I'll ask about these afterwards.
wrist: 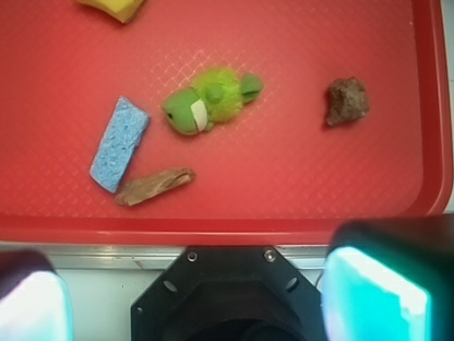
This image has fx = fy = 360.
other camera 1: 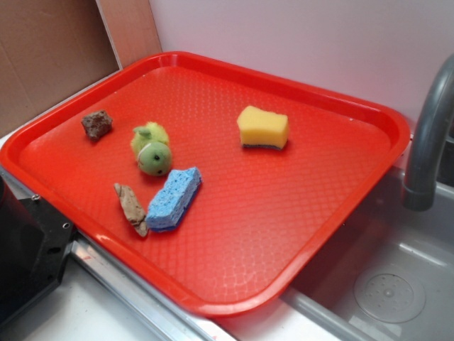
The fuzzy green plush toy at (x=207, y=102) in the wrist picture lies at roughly 25.7 centimetres from the camera.
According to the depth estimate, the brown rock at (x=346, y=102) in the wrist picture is 27.1 centimetres from the camera.
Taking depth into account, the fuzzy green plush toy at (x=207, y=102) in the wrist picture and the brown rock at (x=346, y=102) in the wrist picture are 10.7 centimetres apart.
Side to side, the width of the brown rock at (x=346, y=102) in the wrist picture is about 3.2 centimetres.
